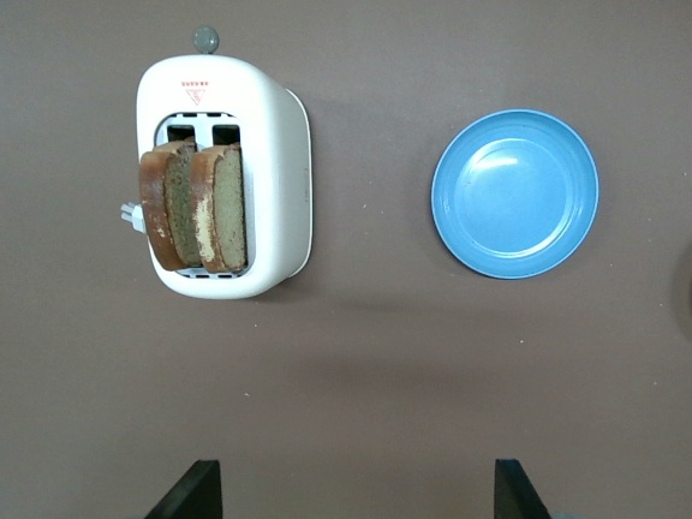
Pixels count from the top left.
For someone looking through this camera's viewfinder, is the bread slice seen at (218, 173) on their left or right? Left
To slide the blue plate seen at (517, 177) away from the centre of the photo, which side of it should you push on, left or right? Left
